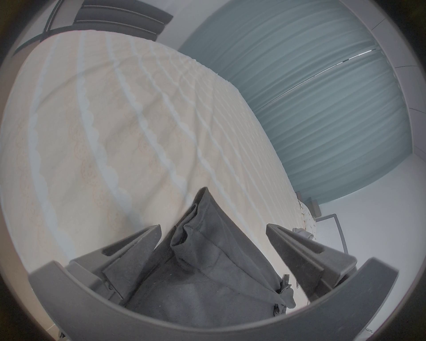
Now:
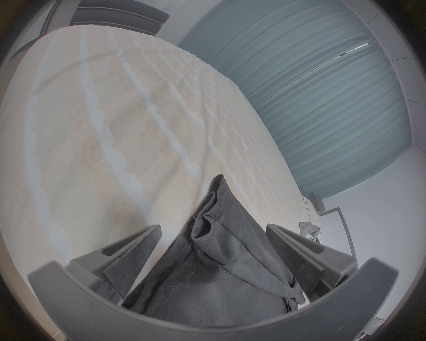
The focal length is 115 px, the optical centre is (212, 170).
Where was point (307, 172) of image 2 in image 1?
[305, 177]
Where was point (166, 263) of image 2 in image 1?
[150, 264]
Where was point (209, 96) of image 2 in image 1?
[204, 105]
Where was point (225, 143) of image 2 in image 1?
[215, 154]
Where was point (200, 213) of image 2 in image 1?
[180, 223]
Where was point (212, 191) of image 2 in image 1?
[195, 203]
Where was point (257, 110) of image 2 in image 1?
[257, 114]
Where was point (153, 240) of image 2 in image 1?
on the gripper
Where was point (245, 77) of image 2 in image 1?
[246, 81]
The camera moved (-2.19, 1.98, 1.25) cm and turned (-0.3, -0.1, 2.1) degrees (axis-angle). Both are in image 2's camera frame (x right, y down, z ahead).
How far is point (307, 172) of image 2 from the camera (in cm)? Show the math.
Same point in image 1: (305, 177)
Lens distortion: too large to triangulate
Depth ≈ 132.7 cm
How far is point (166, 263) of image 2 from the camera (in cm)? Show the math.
Same point in image 1: (150, 264)
Lens distortion: too large to triangulate
Depth ≈ 8.1 cm
